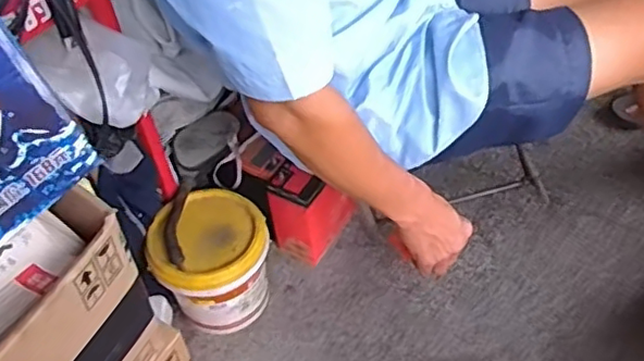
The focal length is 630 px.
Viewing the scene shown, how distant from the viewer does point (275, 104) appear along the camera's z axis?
66.9 cm

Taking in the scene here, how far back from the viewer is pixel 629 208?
1.122m

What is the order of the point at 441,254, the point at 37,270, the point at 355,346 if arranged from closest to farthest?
the point at 37,270, the point at 441,254, the point at 355,346

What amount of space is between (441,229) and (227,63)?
1.231ft

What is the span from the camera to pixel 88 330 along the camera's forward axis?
1.866 ft

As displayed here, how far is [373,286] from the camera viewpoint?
104.6 centimetres

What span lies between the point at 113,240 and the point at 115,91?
0.265 metres

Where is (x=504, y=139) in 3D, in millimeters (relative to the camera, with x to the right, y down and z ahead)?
(234, -52, 817)

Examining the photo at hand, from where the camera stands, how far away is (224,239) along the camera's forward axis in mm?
915

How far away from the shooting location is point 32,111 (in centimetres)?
49.7

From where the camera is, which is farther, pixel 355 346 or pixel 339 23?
pixel 355 346

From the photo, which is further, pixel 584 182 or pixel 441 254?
pixel 584 182

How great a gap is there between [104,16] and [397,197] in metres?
0.418

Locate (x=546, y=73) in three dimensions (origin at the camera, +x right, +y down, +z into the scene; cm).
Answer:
(27.2, -13.0, 76.8)

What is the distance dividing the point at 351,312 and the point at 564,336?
327 millimetres

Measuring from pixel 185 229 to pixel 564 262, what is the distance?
2.037 ft

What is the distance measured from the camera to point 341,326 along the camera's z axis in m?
1.007

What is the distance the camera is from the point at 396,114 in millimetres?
771

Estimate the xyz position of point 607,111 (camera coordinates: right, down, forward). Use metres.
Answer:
(0.573, -0.139, 1.274)

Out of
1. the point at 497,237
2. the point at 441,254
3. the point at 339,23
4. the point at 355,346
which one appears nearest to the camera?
the point at 339,23

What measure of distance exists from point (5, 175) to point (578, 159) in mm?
1023

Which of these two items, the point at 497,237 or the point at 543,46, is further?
the point at 497,237

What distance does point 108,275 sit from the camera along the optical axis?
0.565 m
